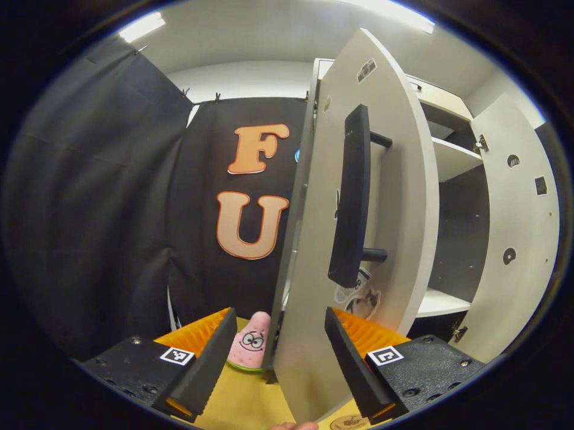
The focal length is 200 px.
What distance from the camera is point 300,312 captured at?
9.35 inches

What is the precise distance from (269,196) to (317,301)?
618mm

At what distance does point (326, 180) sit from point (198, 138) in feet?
2.942

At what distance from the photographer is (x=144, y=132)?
0.566 meters

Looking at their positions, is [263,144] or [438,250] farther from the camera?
[263,144]

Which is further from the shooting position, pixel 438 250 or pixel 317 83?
pixel 438 250

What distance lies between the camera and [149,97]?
0.530m

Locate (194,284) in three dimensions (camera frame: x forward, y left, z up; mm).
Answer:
(730, 415, -352)

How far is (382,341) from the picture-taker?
0.243ft

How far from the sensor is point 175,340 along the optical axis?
0.070 meters

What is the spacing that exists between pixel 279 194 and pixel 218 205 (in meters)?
0.269

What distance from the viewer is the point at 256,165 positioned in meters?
0.804

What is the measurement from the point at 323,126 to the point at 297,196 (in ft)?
0.496

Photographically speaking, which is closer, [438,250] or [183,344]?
[183,344]

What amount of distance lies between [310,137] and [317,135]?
0.014 metres

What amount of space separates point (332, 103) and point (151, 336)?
105.7 centimetres

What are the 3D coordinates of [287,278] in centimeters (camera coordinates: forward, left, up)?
(29.4, -0.1, -11.6)

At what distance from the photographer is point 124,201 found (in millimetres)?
500

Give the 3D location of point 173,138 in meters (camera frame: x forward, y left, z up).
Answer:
(0.769, 0.568, 0.442)

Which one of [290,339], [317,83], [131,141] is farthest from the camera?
[131,141]

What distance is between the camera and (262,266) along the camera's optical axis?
750 mm

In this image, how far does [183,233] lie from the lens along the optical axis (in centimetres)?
74.9

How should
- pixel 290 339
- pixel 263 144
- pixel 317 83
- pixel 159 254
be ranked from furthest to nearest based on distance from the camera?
1. pixel 263 144
2. pixel 159 254
3. pixel 317 83
4. pixel 290 339
